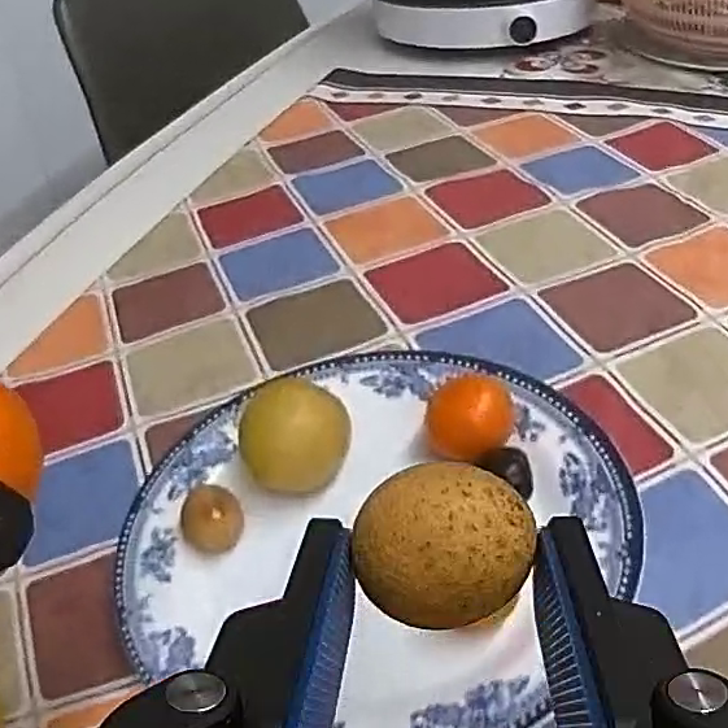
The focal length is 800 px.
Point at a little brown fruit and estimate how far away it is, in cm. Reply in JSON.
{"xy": [214, 518], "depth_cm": 31.1}
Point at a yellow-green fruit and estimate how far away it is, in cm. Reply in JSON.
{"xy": [296, 436], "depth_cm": 32.3}
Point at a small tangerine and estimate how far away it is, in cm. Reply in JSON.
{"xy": [471, 414], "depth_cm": 33.3}
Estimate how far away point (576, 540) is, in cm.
10.9
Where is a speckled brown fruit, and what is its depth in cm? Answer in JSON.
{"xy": [445, 546], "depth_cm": 10.7}
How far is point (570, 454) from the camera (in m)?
0.337
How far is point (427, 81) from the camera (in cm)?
73.7
